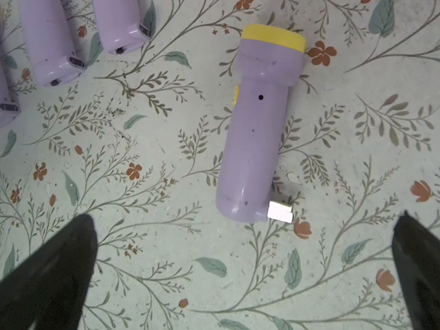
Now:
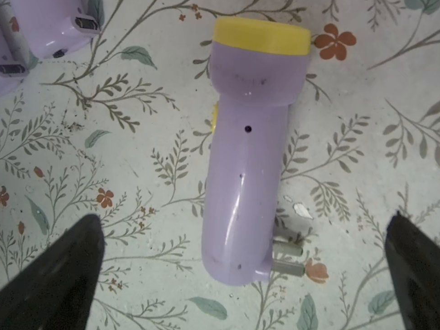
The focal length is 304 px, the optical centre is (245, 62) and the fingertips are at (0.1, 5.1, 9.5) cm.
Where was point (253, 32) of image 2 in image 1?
[269, 31]
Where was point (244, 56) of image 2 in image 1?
[262, 46]
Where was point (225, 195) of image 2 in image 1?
[240, 146]
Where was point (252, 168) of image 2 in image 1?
[261, 126]
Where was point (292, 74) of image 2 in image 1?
[294, 63]
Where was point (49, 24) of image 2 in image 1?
[121, 26]
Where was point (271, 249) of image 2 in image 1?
[269, 199]
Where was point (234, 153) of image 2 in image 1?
[249, 114]
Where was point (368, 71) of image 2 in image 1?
[344, 74]
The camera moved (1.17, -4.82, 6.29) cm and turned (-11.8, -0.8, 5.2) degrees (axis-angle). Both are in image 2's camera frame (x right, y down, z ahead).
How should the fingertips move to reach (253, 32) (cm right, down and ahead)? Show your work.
Match in image 1: (269, 31)
Lens distortion: small
Without the rotation = (269, 31) rotated by (11.8, 0.8, -5.2) degrees = (268, -37)
Disparity in y = -37 - 32 = -69 px
Pixels from centre = -37 - 62 = -99 px
Depth = (focal length × move down - pixels from centre × move ahead) / disparity = (304 × (-4.82) - (-99) × 6.29) / (-69) = (-1465.28 - (-622.71)) / (-69) = -842.57 / (-69) = 12.2 cm
Right of the camera = (x - centre x) × depth / focal length = (253 - 245) × 12.2 / 304 = 0.3 cm
Down from the camera = (y - centre y) × depth / focal length = (32 - 62) × 12.2 / 304 = -1.2 cm
Offset = (right, down, depth) - fingertips = (0.3, -1.2, 12.2) - (0.1, 5.1, 9.5) = (0.2, -6.3, 2.7) cm
Is that point where the fingertips would close? no
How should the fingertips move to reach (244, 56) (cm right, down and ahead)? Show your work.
Match in image 1: (262, 46)
Lens distortion: small
Without the rotation = (262, 46) rotated by (11.8, 0.8, -5.2) degrees = (262, -20)
Disparity in y = -20 - 56 = -76 px
Pixels from centre = -20 - 62 = -82 px
Depth = (focal length × move down - pixels from centre × move ahead) / disparity = (304 × (-4.82) - (-82) × 6.29) / (-76) = (-1465.28 - (-515.78)) / (-76) = -949.5 / (-76) = 12.5 cm
Right of the camera = (x - centre x) × depth / focal length = (244 - 245) × 12.5 / 304 = 0.0 cm
Down from the camera = (y - centre y) × depth / focal length = (56 - 62) × 12.5 / 304 = -0.2 cm
Offset = (right, down, depth) - fingertips = (0.0, -0.2, 12.5) - (0.1, 5.1, 9.5) = (-0.1, -5.3, 3.0) cm
Is that point where the fingertips would close? no
